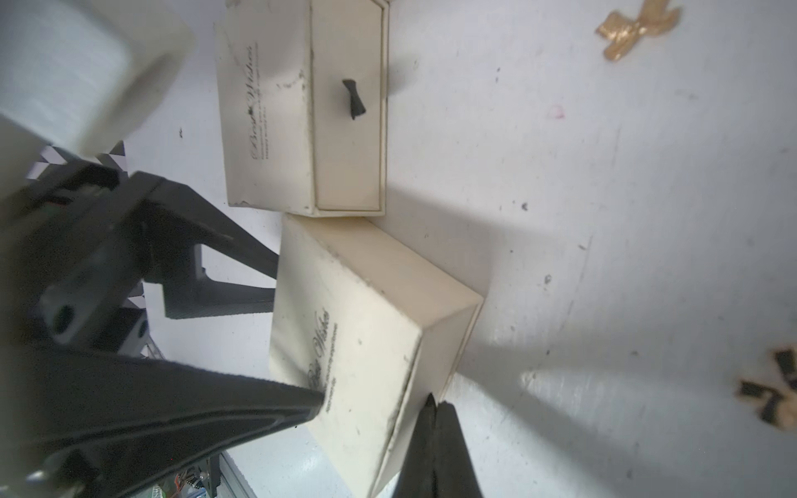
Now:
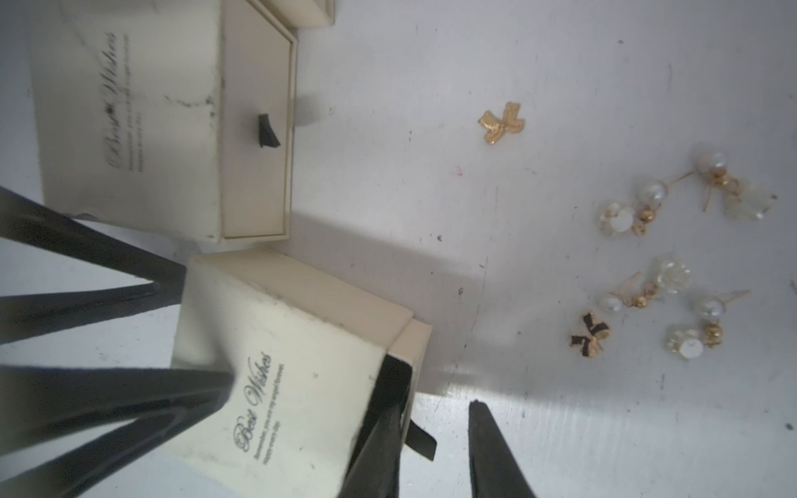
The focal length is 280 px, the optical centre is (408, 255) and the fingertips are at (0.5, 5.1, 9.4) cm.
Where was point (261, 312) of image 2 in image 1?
[322, 268]
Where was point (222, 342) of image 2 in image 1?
[301, 298]
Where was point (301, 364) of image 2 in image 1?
[350, 327]
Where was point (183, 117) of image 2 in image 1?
[287, 98]
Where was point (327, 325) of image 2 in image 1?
[369, 290]
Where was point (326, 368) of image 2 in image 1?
[368, 336]
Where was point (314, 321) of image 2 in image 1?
[359, 283]
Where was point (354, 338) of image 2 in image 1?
[391, 308]
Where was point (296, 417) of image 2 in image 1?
[347, 378]
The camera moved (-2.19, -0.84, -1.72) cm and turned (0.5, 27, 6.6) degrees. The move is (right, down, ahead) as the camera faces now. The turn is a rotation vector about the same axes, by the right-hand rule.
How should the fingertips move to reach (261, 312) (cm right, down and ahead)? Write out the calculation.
Same point in image 1: (322, 268)
Lens distortion: small
With the camera's turn undone = (322, 268) rotated by (-0.5, -27, -6.6) degrees = (141, 298)
Shift in x = 141 - 261 = -120 px
Pixels from centre = 141 - 408 = -267 px
Depth = (focal length · move right - pixels from centre · move ahead) / shift = (280 · (-2.19) - (-267) · (-1.72)) / (-120) = (-613.2 - 459.24) / (-120) = -1072.44 / (-120) = 8.9 cm
Right of the camera = (x - centre x) · depth / focal length = (261 - 408) · 8.9 / 280 = -4.7 cm
Down from the camera = (y - centre y) · depth / focal length = (312 - 255) · 8.9 / 280 = 1.8 cm
From the fingertips = (right, down, depth) - fingertips = (-4.7, 1.8, 8.9) - (0.5, 5.1, 9.4) = (-5.2, -3.3, -0.5) cm
Is that point where the fingertips would close? no
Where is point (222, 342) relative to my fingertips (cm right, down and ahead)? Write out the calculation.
Same point in image 1: (301, 298)
Lens distortion: small
With the camera's turn undone = (301, 298) rotated by (-0.5, -27, -6.6) degrees = (108, 344)
Shift in x = 108 - 222 = -114 px
Pixels from centre = 108 - 408 = -300 px
Depth = (focal length · move right - pixels from centre · move ahead) / shift = (280 · (-2.19) - (-300) · (-1.72)) / (-114) = (-613.2 - 516) / (-114) = -1129.2 / (-114) = 9.9 cm
Right of the camera ≈ -6.6 cm
Down from the camera ≈ 2.9 cm
From the fingertips = (right, down, depth) - fingertips = (-6.6, 2.9, 9.9) - (0.5, 5.1, 9.4) = (-7.1, -2.2, 0.5) cm
Is that point where the fingertips would close? no
